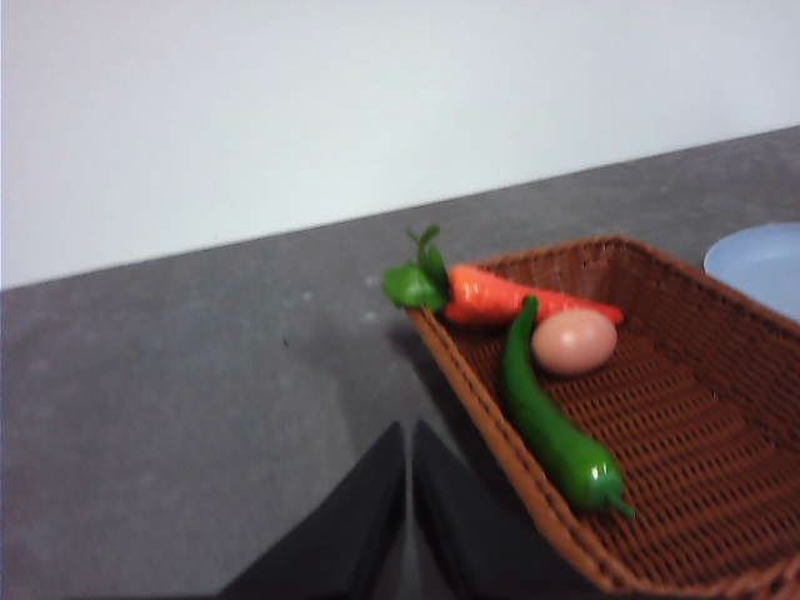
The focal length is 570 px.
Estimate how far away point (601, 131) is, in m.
0.82
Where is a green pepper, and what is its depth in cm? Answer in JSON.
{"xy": [576, 461], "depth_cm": 27.4}
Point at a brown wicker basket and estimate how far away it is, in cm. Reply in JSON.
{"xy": [693, 403], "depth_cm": 35.4}
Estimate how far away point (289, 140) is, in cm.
70.4
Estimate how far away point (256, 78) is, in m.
0.66
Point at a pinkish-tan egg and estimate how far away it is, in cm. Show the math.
Position in the image: (573, 340)
Opposite edges: (531, 341), (615, 341)
Span in the image = 615 - 531 = 84 px
Actual span ≈ 5.4 cm
Distance = focal length × actual span / span in the image = 570 × 5.4 / 84 = 36.6 cm
